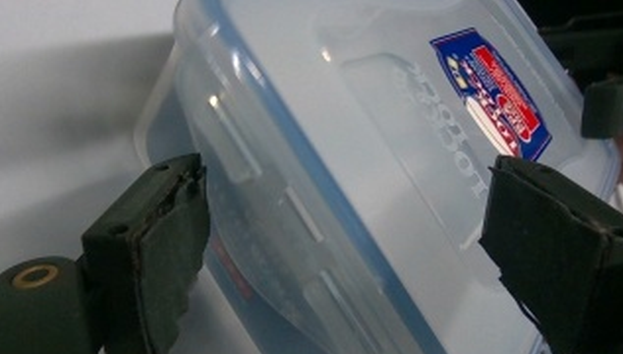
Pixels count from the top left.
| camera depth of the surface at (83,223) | 12 cm. |
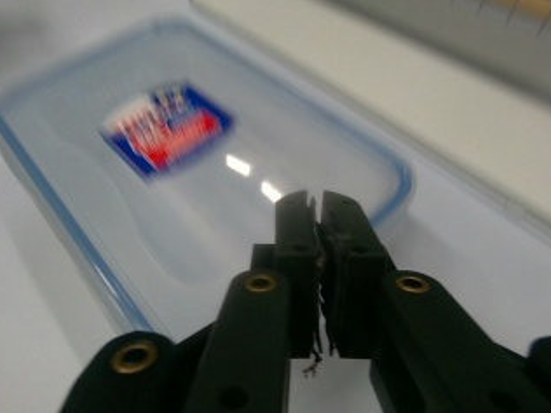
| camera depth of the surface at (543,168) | 22 cm. |
